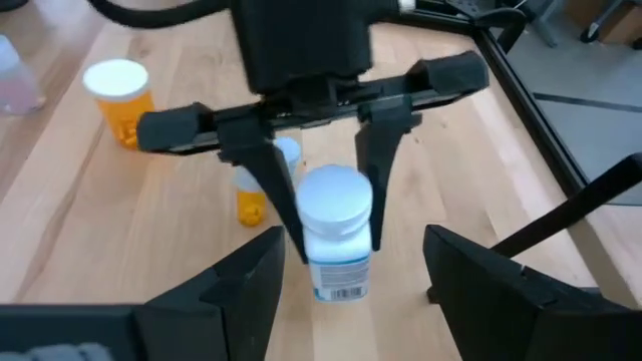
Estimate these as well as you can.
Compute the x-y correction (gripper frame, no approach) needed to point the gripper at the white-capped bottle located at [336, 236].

Shift 0.1 in left and 1.1 in down.

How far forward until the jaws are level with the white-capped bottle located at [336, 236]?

Close to 1.9 in.

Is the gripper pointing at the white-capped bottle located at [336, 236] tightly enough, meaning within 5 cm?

Yes.

